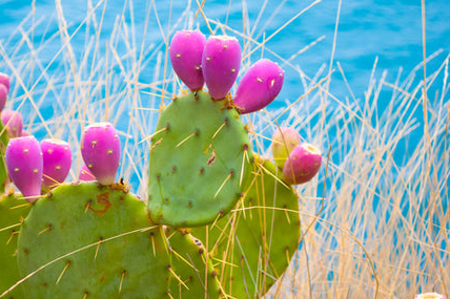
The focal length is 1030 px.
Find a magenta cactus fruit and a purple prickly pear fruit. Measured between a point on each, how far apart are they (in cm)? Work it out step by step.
Magenta cactus fruit: pixel (221, 64), depth ≈ 93.7 cm
Purple prickly pear fruit: pixel (25, 165), depth ≈ 97.4 cm
Difference across the image ≈ 20.5 cm
Depth difference = 97.4 − 93.7 = 3.7 cm
Straight-line distance = √(difference across the image² + depth difference²) = √(20.5² + 3.7²) = 20.8 cm
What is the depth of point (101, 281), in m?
0.995
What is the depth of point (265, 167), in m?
1.160
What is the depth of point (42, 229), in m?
0.983
